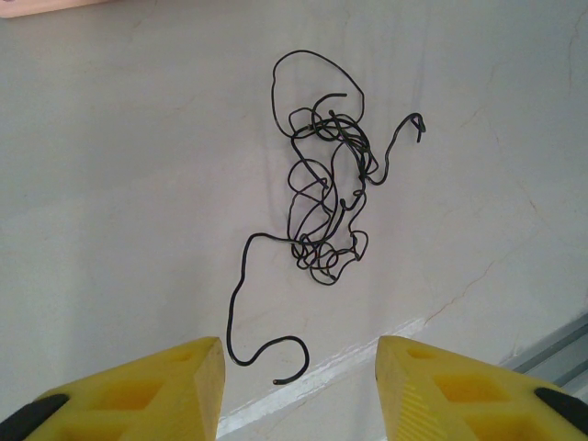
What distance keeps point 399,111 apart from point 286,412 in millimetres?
271

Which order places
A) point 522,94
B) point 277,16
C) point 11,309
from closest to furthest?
1. point 11,309
2. point 277,16
3. point 522,94

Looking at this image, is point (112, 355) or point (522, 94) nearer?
point (112, 355)

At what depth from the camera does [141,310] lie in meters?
0.251

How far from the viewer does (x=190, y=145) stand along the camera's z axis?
27.6 cm

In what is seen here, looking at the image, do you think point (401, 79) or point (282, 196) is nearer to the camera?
point (282, 196)

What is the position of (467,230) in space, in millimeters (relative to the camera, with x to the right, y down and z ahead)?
(160, 9, 333)

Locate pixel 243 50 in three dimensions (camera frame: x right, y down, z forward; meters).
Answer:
(-0.043, -0.141, 0.298)

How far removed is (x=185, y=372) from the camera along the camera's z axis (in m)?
0.072

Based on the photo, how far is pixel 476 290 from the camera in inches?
12.85

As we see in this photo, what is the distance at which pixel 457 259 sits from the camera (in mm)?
325

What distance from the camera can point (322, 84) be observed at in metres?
0.313

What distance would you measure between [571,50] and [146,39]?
448 mm

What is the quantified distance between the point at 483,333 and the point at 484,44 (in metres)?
0.288

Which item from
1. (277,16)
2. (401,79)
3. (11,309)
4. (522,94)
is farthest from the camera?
(522,94)

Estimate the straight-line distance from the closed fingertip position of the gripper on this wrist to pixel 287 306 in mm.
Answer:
188

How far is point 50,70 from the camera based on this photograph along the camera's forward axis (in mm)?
257

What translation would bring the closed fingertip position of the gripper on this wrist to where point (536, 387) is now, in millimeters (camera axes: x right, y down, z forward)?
(42, -5, -29)

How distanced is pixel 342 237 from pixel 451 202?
0.377ft

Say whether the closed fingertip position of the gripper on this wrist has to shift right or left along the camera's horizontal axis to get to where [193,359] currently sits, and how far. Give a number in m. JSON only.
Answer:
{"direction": "left", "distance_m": 0.023}

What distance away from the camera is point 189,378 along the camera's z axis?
70mm

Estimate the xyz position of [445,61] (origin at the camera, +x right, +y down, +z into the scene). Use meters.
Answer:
(0.148, -0.156, 0.353)

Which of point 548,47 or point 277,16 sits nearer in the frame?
point 277,16

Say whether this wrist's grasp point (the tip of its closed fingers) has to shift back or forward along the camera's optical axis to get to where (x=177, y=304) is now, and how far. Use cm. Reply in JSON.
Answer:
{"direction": "forward", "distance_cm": 16.5}

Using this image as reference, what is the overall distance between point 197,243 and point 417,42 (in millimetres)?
280

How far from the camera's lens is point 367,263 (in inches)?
11.88

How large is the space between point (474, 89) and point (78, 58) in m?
0.352
